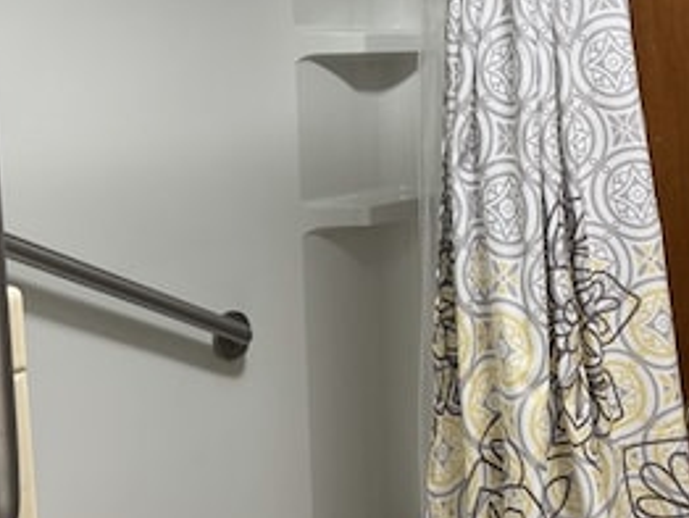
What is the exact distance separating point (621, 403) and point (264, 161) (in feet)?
3.00

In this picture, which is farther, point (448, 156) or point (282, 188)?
point (282, 188)

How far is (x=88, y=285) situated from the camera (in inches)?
66.2

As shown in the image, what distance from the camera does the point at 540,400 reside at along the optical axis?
4.07ft

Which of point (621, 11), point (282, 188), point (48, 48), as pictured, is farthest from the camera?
point (282, 188)

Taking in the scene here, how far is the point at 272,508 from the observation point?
2.07m

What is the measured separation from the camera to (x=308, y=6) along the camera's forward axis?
2.00 metres

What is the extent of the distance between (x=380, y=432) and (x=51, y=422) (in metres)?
0.74

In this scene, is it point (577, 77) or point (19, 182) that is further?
point (19, 182)

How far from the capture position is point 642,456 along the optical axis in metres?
1.23

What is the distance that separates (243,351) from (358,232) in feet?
1.12

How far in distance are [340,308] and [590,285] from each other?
96 centimetres

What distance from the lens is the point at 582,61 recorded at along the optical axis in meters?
1.21

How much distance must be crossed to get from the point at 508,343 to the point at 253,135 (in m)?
0.83

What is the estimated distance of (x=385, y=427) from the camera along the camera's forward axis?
2.26 meters

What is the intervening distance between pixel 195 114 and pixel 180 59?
0.31ft

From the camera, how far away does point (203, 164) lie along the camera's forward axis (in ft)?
6.13

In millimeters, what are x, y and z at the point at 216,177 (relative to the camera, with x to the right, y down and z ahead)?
(-207, -135, 1892)

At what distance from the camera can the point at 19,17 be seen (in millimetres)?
1597

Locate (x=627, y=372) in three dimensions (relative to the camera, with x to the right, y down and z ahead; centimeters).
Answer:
(31, 12, 123)

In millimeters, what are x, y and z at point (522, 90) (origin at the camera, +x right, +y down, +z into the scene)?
(195, -185, 1235)

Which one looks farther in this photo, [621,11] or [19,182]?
[19,182]

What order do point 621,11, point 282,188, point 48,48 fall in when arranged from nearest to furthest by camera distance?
point 621,11
point 48,48
point 282,188
